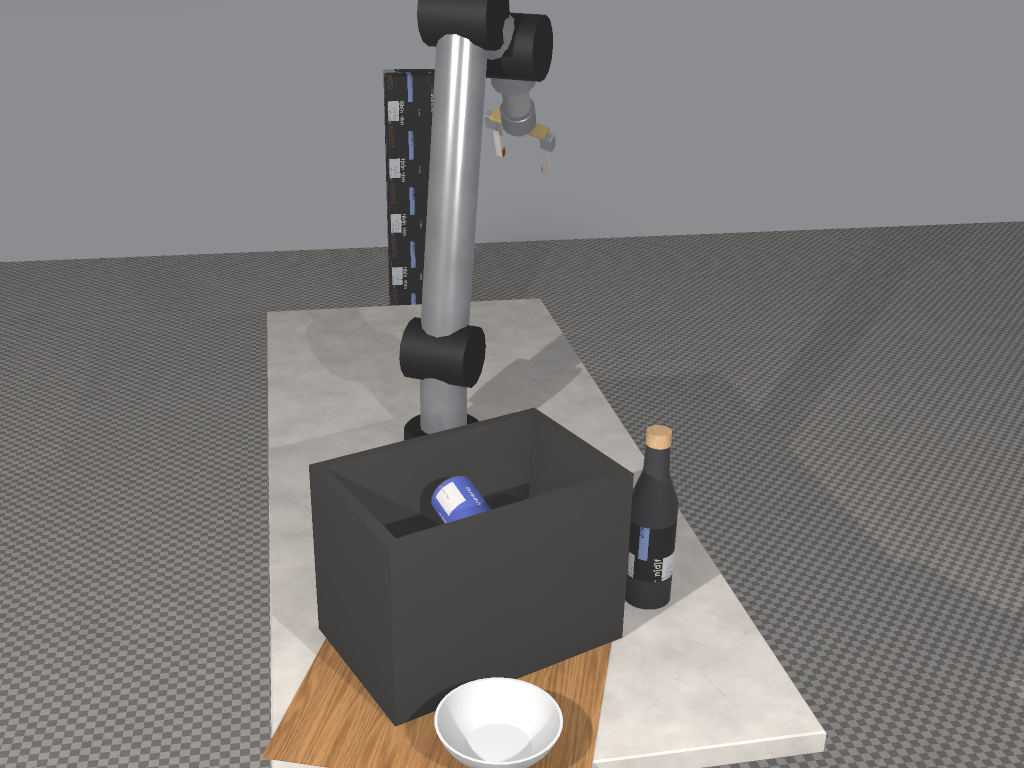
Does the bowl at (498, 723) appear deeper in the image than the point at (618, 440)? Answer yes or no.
no

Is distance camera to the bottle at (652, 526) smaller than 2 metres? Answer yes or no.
yes

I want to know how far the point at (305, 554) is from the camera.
1.50 metres.

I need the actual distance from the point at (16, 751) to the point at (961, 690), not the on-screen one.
Looks like 2.14 metres.

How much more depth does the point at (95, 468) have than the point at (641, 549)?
by 2.22 metres

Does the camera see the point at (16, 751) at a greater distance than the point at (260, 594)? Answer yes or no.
no

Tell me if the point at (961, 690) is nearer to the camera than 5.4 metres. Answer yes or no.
yes

